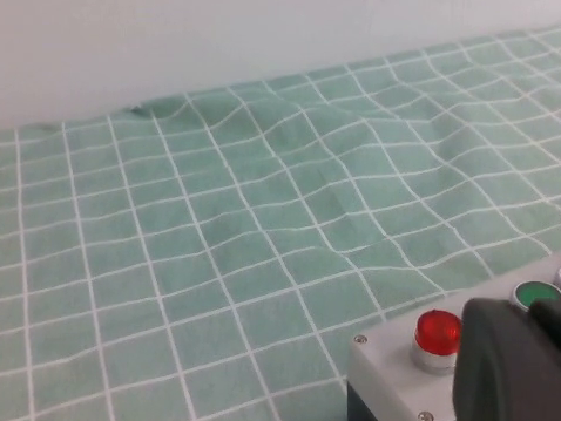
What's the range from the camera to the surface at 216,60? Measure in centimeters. Approximately 75.8 centimeters
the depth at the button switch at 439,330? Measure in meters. Approximately 0.373 meters
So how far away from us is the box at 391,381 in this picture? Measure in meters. Approximately 0.371 meters
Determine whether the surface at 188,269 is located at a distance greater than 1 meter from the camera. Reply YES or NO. NO
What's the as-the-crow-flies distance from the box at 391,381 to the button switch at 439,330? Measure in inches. Approximately 1.4 inches
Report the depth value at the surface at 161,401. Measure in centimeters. Approximately 44.5 centimeters
